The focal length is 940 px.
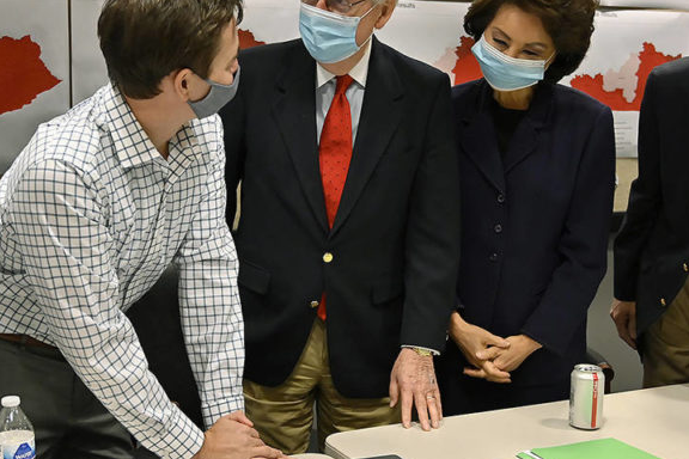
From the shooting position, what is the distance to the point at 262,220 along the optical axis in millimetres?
2133

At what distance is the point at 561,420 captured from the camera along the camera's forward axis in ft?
6.79

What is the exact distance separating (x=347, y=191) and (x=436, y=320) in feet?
1.14

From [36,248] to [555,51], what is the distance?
1.31 m

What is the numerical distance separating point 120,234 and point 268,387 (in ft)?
2.18

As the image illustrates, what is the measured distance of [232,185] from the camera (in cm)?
222

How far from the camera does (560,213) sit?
2.26 metres

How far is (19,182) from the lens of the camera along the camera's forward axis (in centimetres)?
151

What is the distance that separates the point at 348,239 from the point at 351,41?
1.47 feet

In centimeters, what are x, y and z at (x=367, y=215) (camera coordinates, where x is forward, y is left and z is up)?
(214, -5, 3)

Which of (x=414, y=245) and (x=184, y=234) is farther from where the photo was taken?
(x=414, y=245)

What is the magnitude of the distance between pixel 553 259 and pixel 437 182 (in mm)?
350

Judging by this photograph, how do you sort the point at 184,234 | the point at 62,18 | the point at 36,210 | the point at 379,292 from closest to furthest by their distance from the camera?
the point at 36,210 < the point at 184,234 < the point at 379,292 < the point at 62,18

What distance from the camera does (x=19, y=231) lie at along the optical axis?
152 cm

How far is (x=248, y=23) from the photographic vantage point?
3.30 metres

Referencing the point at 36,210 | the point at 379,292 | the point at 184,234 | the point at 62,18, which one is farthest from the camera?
the point at 62,18

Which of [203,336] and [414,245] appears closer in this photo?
[203,336]

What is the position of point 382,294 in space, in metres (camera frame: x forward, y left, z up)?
(2.17, -0.09, -0.15)

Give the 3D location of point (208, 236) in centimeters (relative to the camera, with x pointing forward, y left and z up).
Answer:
(182, 26, -1)

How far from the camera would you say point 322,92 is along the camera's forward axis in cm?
220

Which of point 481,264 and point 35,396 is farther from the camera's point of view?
point 481,264

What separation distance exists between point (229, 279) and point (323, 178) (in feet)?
1.39

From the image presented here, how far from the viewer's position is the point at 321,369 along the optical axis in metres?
2.17
